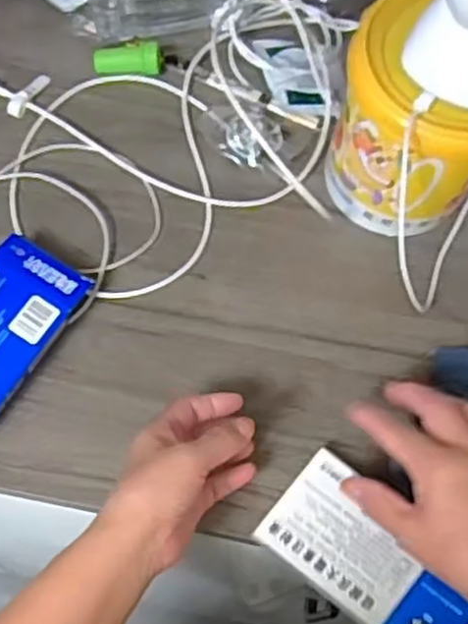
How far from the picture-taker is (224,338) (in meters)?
0.567

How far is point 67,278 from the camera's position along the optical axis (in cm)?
53.4

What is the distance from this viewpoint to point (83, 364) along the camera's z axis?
1.772 ft

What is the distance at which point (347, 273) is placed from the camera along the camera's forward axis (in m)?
0.599

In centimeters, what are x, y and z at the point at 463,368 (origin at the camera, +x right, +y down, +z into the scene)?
(16.6, 4.5, 56.8)

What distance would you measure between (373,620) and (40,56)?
1.734ft

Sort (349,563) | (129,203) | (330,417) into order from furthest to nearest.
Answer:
(129,203) → (330,417) → (349,563)

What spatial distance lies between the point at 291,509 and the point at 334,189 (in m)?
0.266

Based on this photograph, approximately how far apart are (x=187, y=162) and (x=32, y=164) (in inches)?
4.96

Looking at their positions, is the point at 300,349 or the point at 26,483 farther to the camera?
the point at 300,349

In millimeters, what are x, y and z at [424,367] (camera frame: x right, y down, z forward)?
(139, 44, 569)

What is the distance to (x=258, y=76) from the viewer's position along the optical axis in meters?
0.674

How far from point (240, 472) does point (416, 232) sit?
246mm

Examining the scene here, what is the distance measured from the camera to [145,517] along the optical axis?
0.390 m

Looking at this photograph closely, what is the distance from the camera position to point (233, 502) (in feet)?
1.677

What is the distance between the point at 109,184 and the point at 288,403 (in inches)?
9.01

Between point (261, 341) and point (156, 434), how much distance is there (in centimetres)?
15.0

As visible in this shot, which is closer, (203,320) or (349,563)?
(349,563)

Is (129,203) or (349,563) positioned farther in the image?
(129,203)

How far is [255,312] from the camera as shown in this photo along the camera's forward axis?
0.576 m

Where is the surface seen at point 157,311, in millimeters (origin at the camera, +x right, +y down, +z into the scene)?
(-60, 0, 568)

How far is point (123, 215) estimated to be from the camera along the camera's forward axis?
598 millimetres

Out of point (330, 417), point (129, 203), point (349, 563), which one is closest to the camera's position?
point (349, 563)
